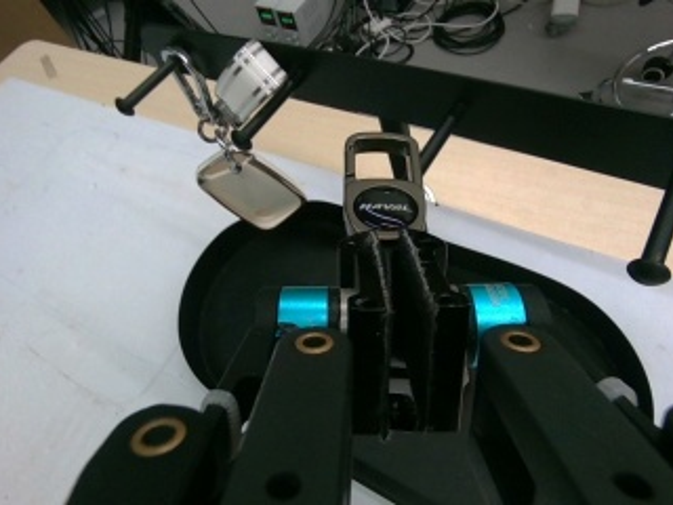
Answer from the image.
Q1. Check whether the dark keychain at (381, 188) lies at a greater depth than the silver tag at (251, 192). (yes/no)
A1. no

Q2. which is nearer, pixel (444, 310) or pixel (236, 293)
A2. pixel (444, 310)

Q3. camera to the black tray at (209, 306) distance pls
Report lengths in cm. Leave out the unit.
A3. 34.8

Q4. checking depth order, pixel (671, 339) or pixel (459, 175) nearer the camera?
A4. pixel (671, 339)

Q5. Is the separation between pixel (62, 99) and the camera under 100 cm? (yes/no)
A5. yes

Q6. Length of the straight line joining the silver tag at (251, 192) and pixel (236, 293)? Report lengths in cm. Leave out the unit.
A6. 9.9

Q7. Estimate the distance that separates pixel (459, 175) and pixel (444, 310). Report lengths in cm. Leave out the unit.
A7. 32.8

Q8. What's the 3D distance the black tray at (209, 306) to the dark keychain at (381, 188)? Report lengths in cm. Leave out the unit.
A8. 23.6

